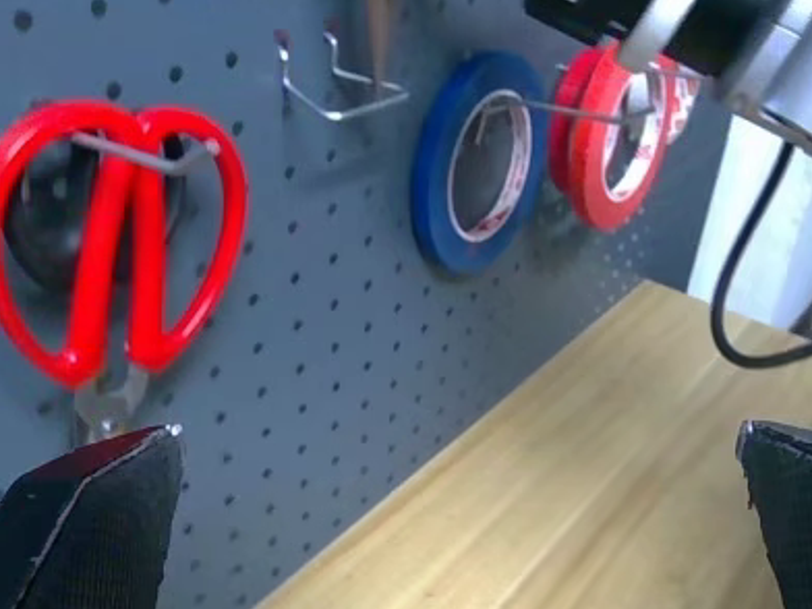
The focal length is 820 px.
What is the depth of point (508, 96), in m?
0.397
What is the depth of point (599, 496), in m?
0.490
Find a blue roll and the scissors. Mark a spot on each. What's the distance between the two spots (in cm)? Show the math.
Blue roll: at (494, 77), depth ≈ 38.5 cm
Scissors: at (125, 185), depth ≈ 22.1 cm
Offset in the image plane ≈ 15.2 cm
Depth offset = 38.5 − 22.1 = 16.4 cm
Straight-line distance = √(offset in the image plane² + depth offset²) = √(15.2² + 16.4²) = 22.4 cm
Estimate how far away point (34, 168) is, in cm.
21.7
